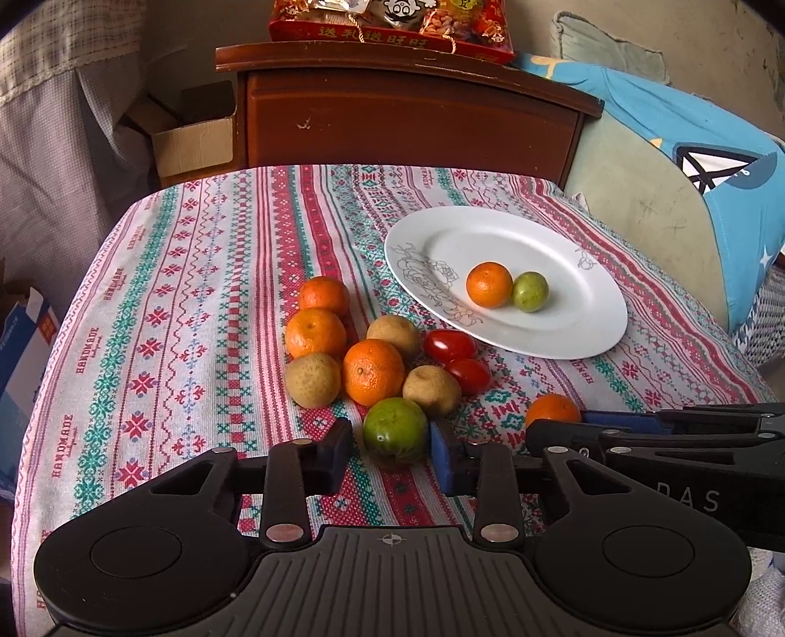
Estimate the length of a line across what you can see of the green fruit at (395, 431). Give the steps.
Real size ≈ 3.0 cm
Opposite edges: (395, 397), (395, 466)
Size in pixels = 466 - 397 = 69 px
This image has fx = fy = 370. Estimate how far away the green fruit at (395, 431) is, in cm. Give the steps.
Depth = focal length × real size / size in pixels = 370 × 3.0 / 69 = 16.1 cm
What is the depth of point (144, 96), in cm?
42.7
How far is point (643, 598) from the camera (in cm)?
3.6
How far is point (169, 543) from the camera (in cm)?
5.0
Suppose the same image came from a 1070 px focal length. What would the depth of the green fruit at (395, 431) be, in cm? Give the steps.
Depth = focal length × real size / size in pixels = 1070 × 3.0 / 69 = 46.5 cm
